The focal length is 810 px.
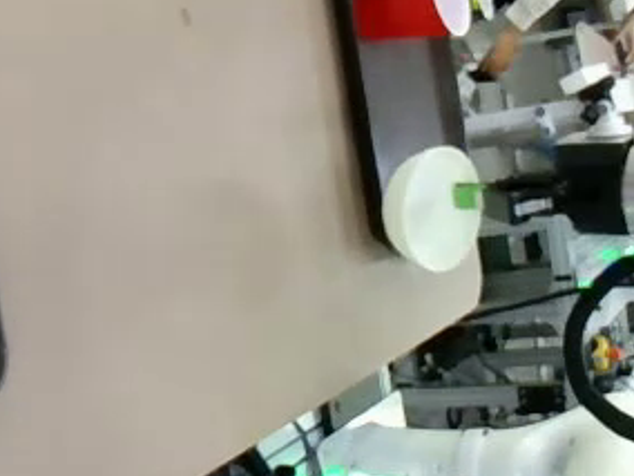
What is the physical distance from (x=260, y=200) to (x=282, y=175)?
47 mm

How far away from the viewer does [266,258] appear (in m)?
0.70

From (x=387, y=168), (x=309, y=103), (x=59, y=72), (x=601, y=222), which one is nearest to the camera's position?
(x=59, y=72)

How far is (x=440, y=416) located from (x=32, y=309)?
2.65 meters

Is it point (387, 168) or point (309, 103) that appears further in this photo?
point (387, 168)

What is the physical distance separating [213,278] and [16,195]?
0.20 m

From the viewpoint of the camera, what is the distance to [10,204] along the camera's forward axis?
1.539ft

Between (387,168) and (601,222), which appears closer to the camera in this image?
(601,222)

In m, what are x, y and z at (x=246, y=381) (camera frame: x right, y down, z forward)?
(-0.058, 0.117, 0.655)

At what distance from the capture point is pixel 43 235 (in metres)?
0.49

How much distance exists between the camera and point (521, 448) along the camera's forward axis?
37.65 inches

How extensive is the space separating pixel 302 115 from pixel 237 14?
12.2 cm

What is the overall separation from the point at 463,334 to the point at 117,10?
2445 mm

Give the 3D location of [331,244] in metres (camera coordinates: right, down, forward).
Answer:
(0.014, 0.007, 0.796)

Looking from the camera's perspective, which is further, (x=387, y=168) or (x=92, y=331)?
(x=387, y=168)

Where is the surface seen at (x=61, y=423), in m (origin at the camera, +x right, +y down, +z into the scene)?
(-0.161, 0.116, 0.484)

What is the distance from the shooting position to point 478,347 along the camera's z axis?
2.86m

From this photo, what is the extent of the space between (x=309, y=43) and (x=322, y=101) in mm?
60

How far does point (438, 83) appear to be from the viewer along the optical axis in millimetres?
1068

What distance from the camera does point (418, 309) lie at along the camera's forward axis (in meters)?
0.95

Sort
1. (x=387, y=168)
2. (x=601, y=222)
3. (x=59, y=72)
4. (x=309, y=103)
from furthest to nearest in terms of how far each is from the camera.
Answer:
(x=387, y=168), (x=309, y=103), (x=601, y=222), (x=59, y=72)

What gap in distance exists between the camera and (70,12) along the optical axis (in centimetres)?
52.4

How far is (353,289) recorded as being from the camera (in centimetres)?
82.3
